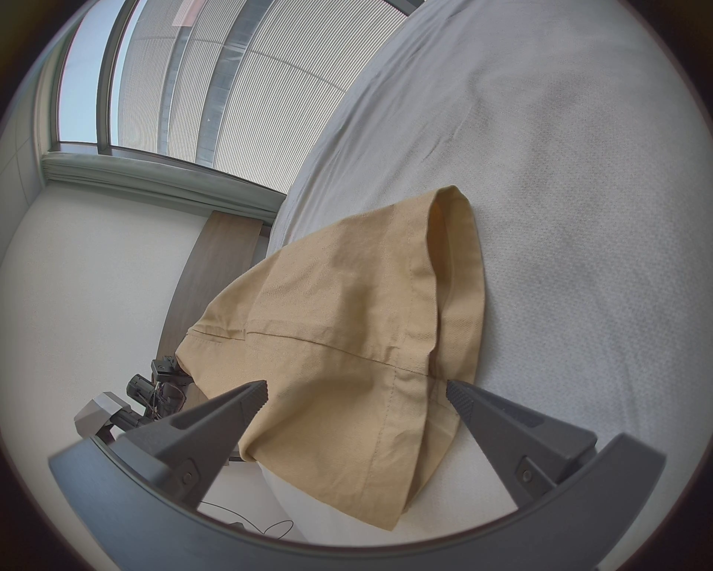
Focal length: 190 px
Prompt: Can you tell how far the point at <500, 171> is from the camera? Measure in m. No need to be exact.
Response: Looks like 0.09 m.

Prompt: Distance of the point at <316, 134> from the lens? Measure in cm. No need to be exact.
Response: The point at <316, 134> sits about 97 cm away.

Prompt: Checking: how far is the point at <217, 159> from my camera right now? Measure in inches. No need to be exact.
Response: I'd say 37 in.

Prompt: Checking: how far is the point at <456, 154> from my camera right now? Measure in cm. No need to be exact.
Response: It's 12 cm away.

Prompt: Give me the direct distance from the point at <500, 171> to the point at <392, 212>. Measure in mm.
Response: Around 75 mm.

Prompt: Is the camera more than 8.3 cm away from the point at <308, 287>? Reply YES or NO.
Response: YES

